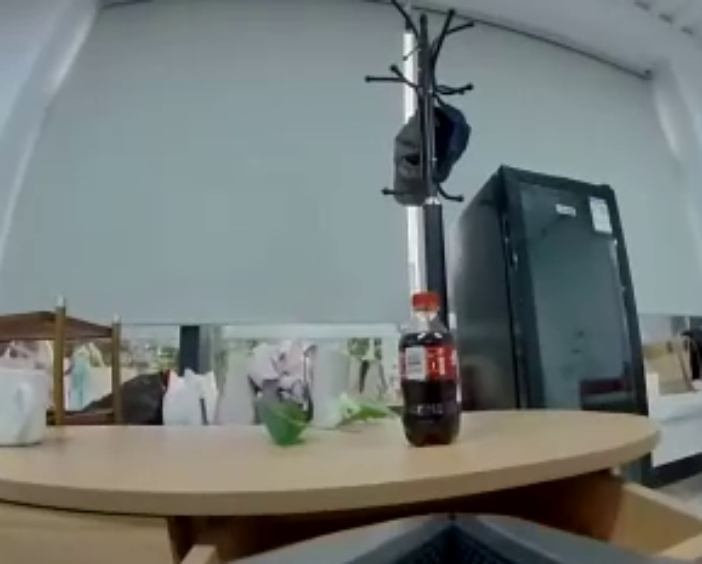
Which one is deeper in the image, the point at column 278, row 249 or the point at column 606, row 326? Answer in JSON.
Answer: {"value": "point at column 278, row 249"}
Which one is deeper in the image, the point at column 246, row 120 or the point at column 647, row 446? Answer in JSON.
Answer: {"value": "point at column 246, row 120"}
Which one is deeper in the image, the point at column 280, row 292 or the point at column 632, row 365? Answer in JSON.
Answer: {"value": "point at column 280, row 292"}
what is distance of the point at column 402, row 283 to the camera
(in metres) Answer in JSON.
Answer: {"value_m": 1.42}
